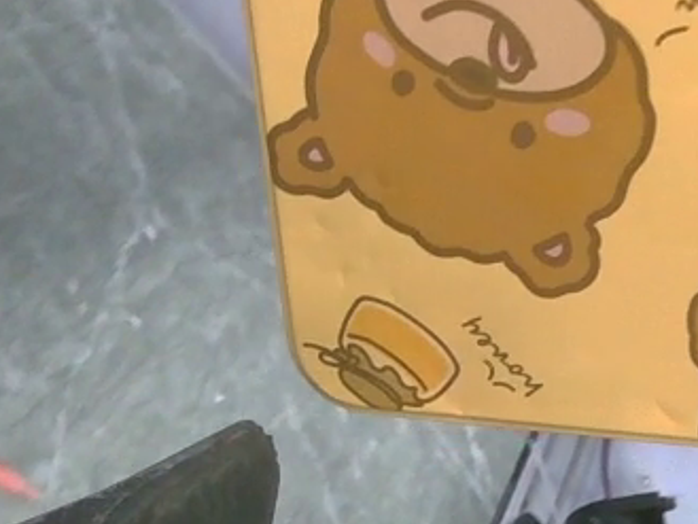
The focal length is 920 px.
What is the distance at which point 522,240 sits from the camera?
20.1 centimetres

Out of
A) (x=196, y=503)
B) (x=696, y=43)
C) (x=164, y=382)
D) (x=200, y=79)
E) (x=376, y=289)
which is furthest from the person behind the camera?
(x=200, y=79)

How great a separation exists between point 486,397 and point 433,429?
0.503m

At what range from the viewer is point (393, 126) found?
0.203 m

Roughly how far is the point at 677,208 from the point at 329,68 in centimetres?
8.0

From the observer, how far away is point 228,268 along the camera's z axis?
674mm

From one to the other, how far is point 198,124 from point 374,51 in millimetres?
558

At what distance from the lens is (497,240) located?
203mm

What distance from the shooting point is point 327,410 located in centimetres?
65.2

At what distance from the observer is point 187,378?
0.594 m

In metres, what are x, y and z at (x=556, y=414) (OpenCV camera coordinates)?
(0.049, 0.036, 0.211)

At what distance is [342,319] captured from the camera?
0.222 meters

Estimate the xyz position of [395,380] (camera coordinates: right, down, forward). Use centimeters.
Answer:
(1.2, 2.9, 22.2)

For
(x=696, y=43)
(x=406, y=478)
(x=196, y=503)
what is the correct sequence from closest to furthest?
(x=196, y=503)
(x=696, y=43)
(x=406, y=478)

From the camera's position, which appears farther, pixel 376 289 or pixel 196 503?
pixel 376 289

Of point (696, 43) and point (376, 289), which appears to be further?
point (376, 289)

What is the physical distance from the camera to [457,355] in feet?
0.707

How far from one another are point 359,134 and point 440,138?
0.71 inches

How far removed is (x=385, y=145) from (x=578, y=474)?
65.4 cm

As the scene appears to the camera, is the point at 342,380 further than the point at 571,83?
Yes

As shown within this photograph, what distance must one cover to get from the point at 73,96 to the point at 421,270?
0.516 metres

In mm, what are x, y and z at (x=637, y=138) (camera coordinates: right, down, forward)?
(60, -26, 185)

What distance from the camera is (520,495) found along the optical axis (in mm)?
721
